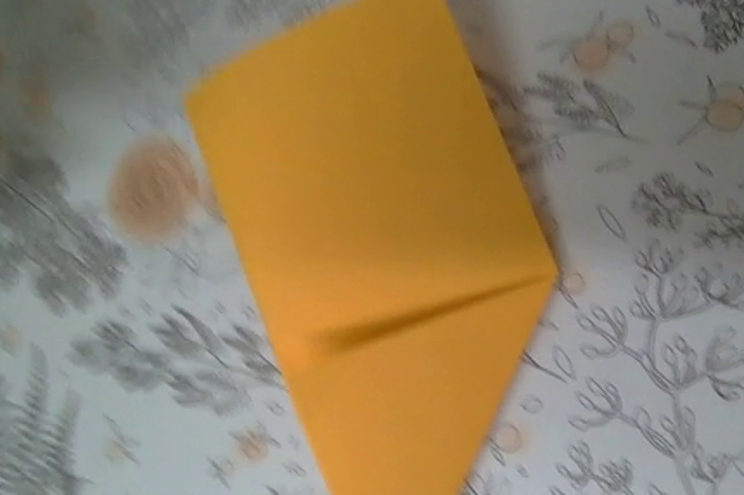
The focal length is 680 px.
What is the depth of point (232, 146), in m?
0.220
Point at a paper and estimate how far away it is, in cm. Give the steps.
Pixel: (378, 340)
Edges: (277, 355), (549, 243)
Size in pixels = √((549 - 277)² + (355 - 243)²) = 294 px
Physical size ≈ 9.8 cm
Depth = focal length · physical size / size in pixels = 680 · 9.8 / 294 = 22.7 cm
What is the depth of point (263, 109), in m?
0.216
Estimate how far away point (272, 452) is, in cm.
24.6
